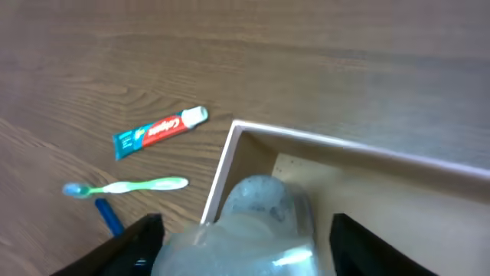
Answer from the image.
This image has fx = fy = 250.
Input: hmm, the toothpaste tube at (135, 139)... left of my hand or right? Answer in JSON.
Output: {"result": "left"}
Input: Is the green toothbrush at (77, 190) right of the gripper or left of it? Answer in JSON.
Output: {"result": "left"}
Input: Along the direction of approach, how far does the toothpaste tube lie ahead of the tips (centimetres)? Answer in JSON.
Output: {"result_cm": 21}
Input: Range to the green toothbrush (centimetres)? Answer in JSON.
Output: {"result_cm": 32}
